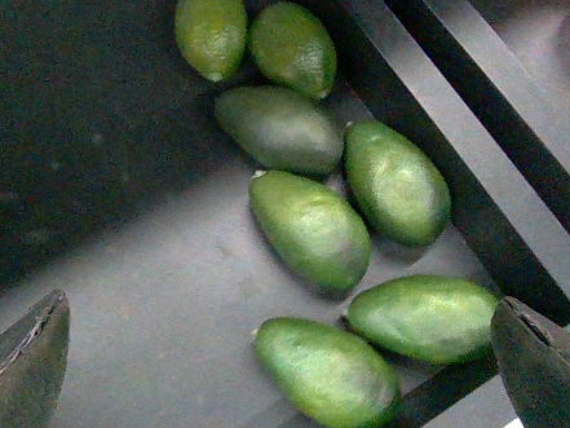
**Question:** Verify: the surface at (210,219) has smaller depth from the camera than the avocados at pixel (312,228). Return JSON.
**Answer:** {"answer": false}

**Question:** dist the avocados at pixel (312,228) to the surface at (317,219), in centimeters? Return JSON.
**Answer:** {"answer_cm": 0.7}

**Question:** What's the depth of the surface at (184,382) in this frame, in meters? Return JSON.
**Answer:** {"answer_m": 0.356}

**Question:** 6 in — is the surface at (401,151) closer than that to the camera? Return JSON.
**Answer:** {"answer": false}

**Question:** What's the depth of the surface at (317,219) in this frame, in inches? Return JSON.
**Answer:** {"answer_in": 13.0}

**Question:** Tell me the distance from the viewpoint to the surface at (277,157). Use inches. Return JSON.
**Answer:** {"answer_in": 13.8}

